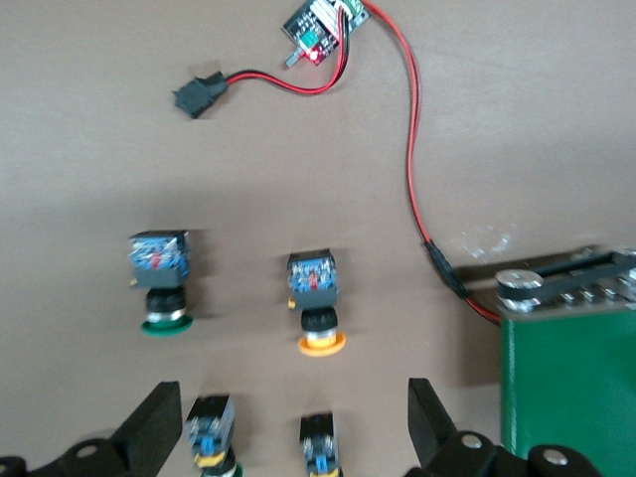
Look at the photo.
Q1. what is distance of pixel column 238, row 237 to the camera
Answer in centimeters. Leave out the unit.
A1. 30.8

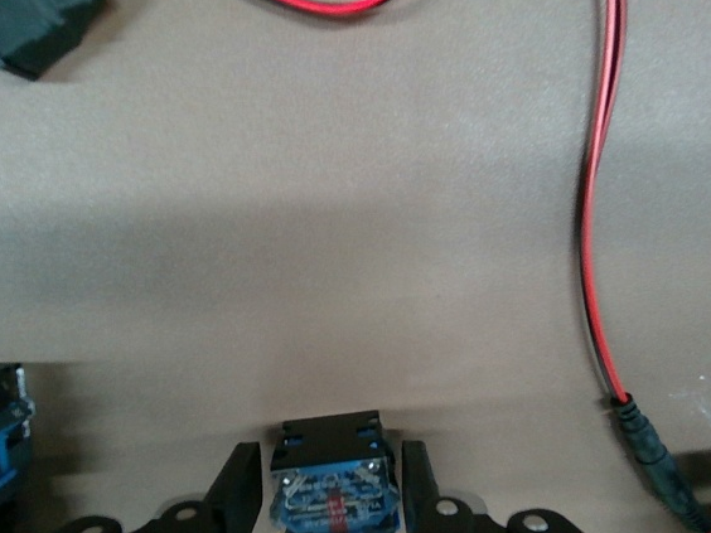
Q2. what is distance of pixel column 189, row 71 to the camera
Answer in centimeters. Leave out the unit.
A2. 13.9

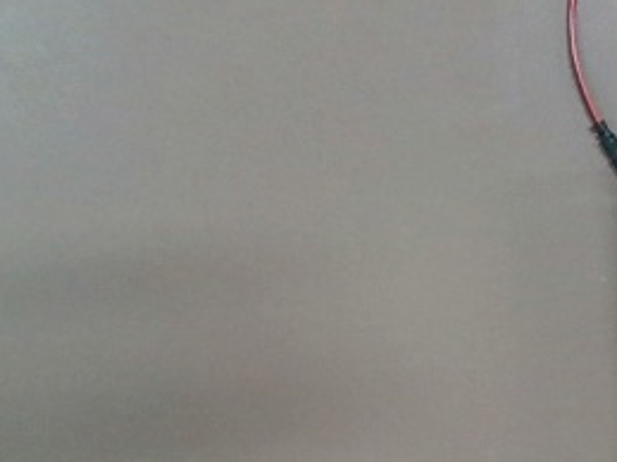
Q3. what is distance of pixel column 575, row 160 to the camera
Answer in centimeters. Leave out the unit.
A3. 53.7

